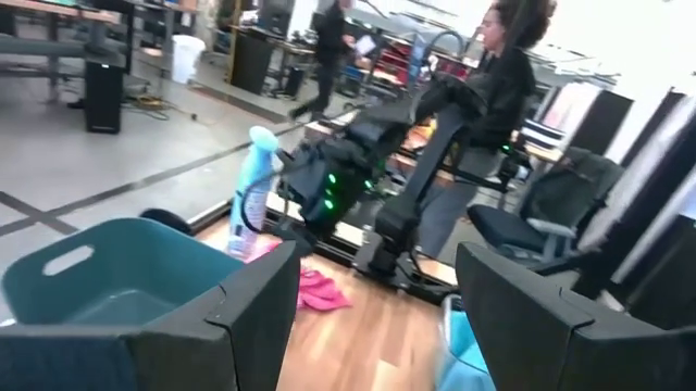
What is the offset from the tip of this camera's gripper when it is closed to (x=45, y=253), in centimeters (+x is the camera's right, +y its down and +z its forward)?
(-35.9, 4.4, 28.9)

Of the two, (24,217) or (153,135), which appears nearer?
(24,217)

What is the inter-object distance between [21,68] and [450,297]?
4.10 meters

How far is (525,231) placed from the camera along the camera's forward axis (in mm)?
2138

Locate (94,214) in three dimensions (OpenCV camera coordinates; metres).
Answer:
(-1.511, 0.094, 2.057)

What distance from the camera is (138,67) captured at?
186.57 inches

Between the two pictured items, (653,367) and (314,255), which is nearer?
(653,367)

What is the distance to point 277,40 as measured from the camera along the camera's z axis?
17.717 feet

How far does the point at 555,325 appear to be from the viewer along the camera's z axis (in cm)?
6.4

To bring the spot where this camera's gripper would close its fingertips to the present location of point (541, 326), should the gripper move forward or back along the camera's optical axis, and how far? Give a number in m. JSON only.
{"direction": "back", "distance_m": 0.042}

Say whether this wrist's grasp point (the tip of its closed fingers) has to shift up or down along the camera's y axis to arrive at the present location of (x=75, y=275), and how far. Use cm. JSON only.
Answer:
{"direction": "down", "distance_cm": 7.9}

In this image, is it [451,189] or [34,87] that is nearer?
[451,189]

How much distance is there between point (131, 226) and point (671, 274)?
123.40 inches

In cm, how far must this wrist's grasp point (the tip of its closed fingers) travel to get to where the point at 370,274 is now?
64.5

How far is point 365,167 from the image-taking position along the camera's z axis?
0.49 metres

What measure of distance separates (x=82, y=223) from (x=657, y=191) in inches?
96.15

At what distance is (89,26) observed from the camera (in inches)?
127.00

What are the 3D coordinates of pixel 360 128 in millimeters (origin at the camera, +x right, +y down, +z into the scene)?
(14, -98, 494)

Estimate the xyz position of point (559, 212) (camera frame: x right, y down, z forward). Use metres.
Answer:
(1.287, 0.085, 2.151)

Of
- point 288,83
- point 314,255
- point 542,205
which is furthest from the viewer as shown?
point 288,83

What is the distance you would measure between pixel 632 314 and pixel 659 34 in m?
3.21

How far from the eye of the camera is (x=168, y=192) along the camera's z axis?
251.7cm

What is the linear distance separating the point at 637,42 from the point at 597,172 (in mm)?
3126

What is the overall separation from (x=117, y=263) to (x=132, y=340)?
55.9 centimetres

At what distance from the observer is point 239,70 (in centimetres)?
547.5

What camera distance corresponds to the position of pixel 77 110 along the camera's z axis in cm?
327.5

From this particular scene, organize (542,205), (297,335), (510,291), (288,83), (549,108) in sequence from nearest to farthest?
1. (510,291)
2. (297,335)
3. (542,205)
4. (549,108)
5. (288,83)
